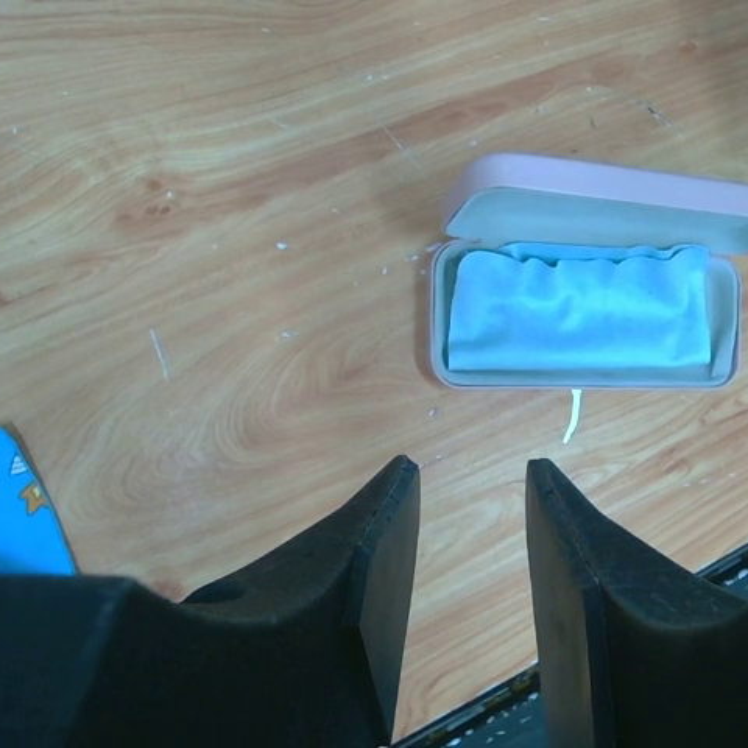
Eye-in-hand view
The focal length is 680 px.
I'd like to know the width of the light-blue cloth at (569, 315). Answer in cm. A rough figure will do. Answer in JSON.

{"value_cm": 5}

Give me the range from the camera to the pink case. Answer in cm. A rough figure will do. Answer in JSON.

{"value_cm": 25}

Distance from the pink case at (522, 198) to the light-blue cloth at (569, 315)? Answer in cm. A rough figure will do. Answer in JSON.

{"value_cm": 9}

